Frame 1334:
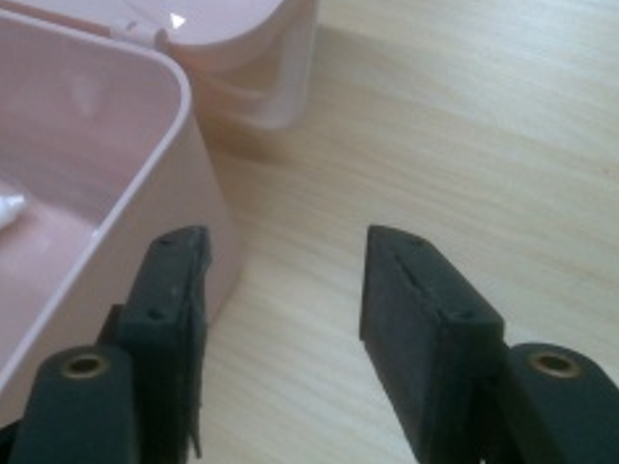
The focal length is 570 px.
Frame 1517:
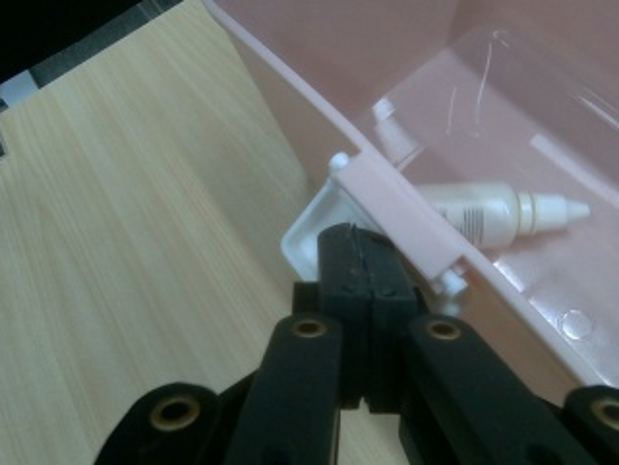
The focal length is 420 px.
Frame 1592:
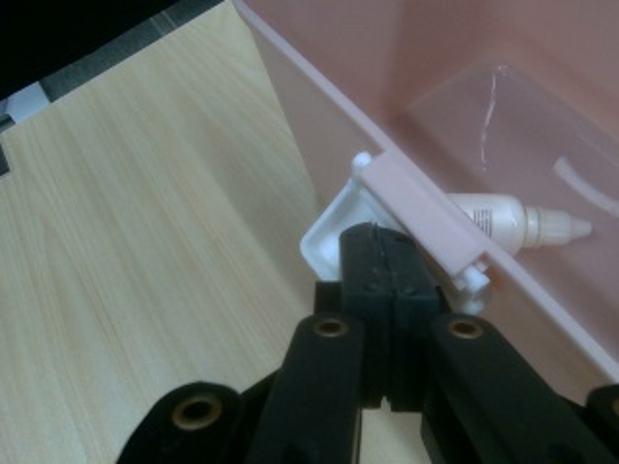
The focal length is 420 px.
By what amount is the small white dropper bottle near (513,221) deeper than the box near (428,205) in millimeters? about 120 mm
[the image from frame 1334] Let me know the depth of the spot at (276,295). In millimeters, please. about 278 mm
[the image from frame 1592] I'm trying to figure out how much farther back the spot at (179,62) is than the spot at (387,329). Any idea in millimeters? about 229 mm
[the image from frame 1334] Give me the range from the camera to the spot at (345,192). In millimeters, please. about 302 mm
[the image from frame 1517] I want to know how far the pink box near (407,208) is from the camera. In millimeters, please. about 80 mm
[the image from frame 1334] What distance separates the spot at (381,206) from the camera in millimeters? about 297 mm
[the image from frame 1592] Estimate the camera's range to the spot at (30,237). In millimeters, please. about 265 mm
